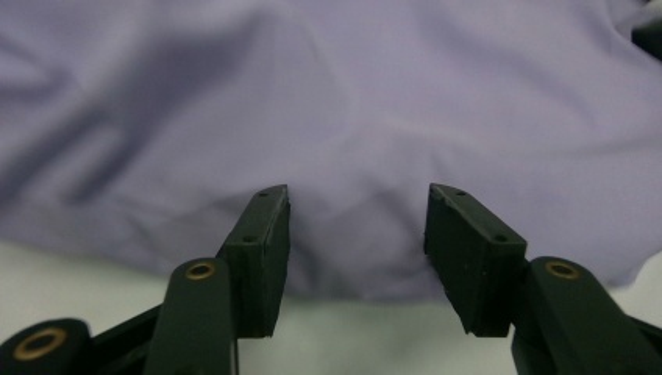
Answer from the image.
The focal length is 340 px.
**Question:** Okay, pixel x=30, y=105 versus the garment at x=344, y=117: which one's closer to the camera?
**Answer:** pixel x=30, y=105

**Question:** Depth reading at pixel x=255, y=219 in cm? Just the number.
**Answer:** 8.2

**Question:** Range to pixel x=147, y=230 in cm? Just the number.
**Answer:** 10.7

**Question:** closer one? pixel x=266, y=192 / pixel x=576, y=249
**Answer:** pixel x=266, y=192

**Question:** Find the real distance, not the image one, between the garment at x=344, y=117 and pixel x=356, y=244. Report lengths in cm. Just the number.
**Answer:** 5.5

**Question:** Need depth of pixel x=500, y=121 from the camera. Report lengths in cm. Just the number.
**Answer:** 16.6

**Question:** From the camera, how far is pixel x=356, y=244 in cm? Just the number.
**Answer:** 12.3

